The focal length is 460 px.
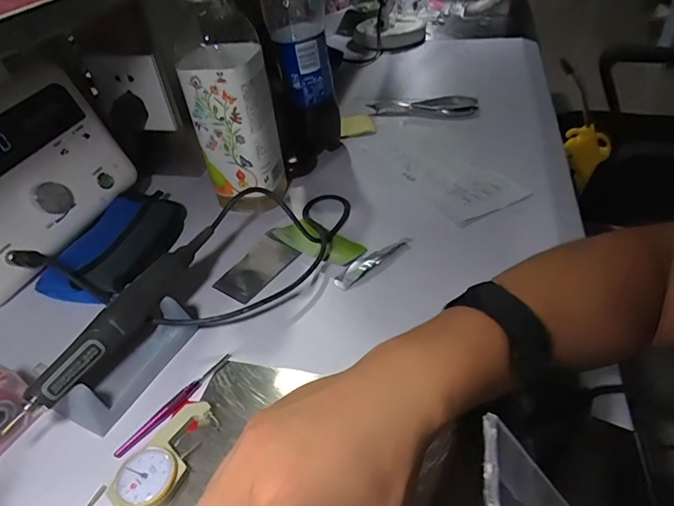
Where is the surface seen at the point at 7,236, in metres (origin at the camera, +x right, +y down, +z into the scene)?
(-0.304, -0.015, 0.420)

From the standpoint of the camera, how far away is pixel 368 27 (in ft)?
3.359

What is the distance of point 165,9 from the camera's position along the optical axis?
46.5 cm

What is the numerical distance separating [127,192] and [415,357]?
0.415 m

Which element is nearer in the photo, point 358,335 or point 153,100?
point 358,335

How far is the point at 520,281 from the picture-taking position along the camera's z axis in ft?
0.986

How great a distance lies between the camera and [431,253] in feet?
1.474

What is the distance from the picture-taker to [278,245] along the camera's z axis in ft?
1.536

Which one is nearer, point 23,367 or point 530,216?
point 23,367

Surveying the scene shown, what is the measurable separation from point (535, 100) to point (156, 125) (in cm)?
48.8

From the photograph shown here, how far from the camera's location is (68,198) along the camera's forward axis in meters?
0.460

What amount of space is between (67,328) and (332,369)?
0.780ft

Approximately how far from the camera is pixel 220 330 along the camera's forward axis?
380 mm

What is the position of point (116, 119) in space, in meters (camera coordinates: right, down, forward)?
(-0.262, -0.159, 0.541)

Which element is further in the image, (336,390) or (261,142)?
(261,142)

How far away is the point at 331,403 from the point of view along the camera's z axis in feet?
0.707

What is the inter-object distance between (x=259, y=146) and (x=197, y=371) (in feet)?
0.756

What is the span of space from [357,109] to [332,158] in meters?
0.148

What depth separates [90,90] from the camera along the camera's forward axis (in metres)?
0.517

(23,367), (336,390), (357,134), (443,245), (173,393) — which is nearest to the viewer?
(336,390)

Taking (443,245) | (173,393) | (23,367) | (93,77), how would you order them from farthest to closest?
(93,77)
(443,245)
(23,367)
(173,393)

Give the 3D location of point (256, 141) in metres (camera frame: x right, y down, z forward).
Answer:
(-0.080, -0.112, 0.456)

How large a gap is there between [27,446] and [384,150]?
480 millimetres
